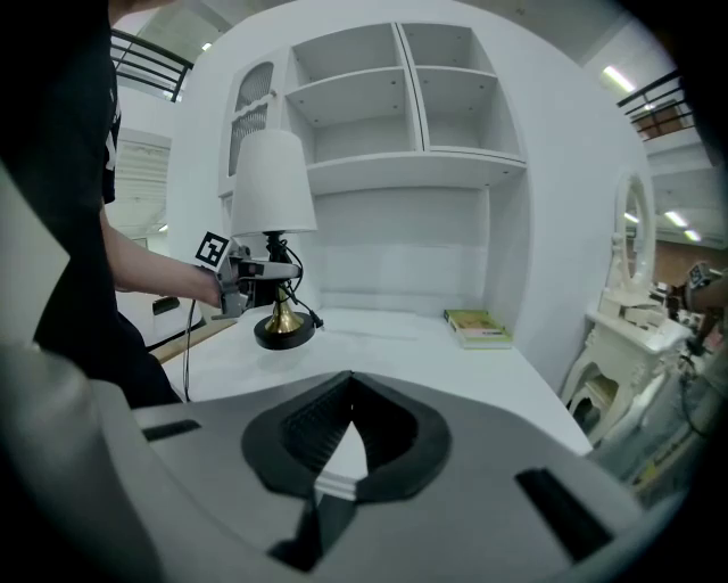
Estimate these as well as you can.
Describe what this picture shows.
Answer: A person in dark clothes uses a gripper to hold a table lamp with a white shade on a white desk with shelves above it, while another gripper's jaws fill the foreground.
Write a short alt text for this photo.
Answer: A hand-held gripper holds a table lamp on a white desk beneath white shelves.
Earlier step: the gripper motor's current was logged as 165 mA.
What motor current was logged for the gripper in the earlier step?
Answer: 165 mA
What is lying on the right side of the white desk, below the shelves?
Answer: It is a book with a green and yellow cover.
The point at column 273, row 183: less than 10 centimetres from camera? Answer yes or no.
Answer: no
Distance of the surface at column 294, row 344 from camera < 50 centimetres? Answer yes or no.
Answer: yes
